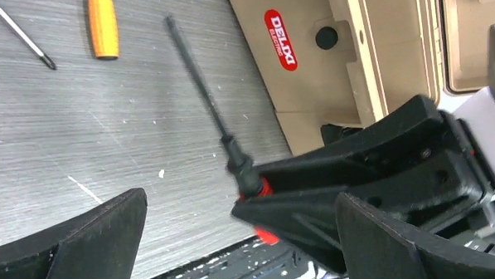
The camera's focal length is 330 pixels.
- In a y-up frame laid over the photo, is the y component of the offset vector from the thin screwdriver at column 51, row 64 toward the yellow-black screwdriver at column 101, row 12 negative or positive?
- Positive
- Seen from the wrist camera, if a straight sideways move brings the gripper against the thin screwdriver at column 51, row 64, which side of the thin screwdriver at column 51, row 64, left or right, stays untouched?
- Left
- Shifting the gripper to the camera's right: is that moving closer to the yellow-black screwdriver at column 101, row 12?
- No
